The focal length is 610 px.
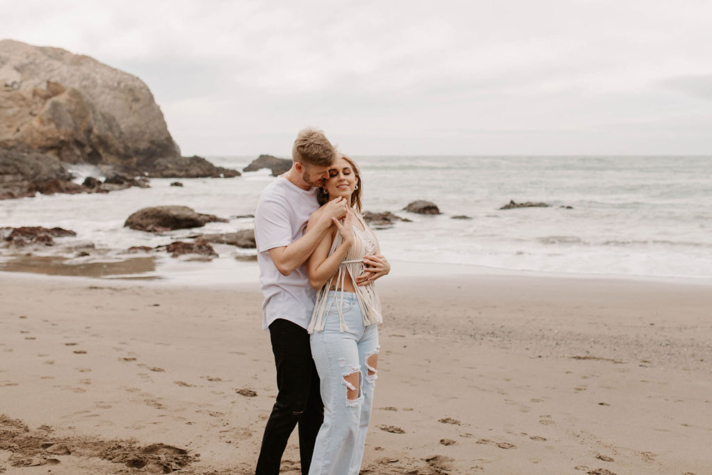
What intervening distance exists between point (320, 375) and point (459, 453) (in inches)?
59.6

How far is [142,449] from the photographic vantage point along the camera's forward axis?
3570 millimetres

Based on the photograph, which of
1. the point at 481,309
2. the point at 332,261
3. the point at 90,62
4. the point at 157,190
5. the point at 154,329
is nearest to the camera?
the point at 332,261

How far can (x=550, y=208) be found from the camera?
83.8ft

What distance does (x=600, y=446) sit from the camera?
12.9 feet

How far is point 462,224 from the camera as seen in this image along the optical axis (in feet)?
67.5

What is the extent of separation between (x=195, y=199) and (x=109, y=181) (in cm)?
902

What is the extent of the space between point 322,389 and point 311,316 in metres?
0.32

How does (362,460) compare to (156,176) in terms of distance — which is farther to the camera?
(156,176)

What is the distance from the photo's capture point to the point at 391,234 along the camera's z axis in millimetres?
17797

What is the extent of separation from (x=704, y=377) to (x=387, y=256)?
8703mm

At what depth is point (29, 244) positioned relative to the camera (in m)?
14.5

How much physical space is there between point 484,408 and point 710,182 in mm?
42045

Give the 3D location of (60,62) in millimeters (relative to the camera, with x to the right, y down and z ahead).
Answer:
(-30753, -18256, 64000)

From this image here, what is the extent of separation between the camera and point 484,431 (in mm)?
4141

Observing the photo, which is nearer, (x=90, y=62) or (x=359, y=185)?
(x=359, y=185)

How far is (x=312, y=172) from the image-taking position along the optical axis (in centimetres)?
267

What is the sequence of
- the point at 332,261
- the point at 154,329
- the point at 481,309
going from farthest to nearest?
1. the point at 481,309
2. the point at 154,329
3. the point at 332,261

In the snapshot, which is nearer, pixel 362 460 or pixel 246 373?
pixel 362 460

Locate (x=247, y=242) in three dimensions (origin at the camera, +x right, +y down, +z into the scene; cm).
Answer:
(-257, 12, 1458)

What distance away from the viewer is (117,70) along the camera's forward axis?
62.1m

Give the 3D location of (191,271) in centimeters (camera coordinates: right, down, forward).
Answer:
(-306, 63, 1144)

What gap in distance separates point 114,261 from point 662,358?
1046 centimetres
